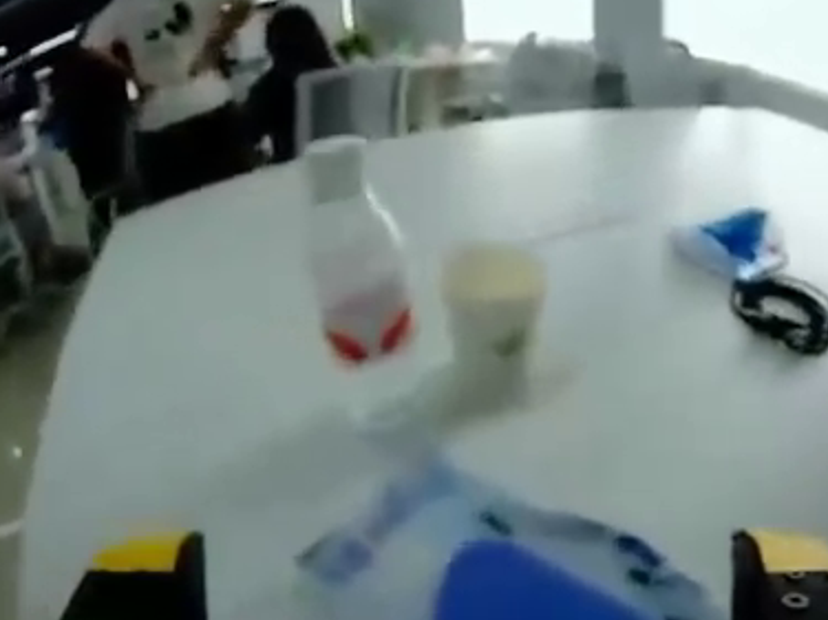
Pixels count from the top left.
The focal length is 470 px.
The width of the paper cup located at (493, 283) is 0.051 m.
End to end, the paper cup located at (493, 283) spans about 0.101 m.
